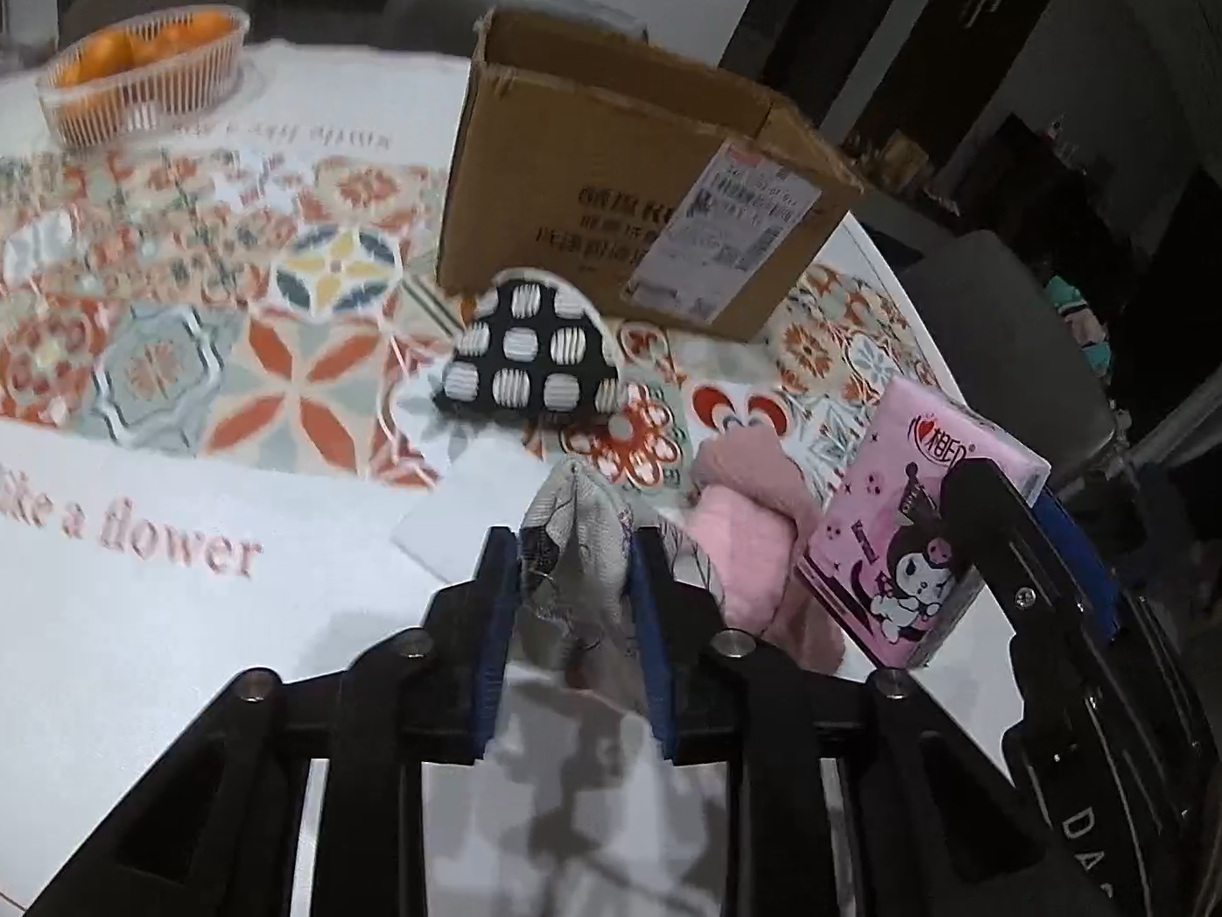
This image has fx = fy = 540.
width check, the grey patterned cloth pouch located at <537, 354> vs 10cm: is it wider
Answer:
nope
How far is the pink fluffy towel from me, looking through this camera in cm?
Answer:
Estimated at 21.6cm.
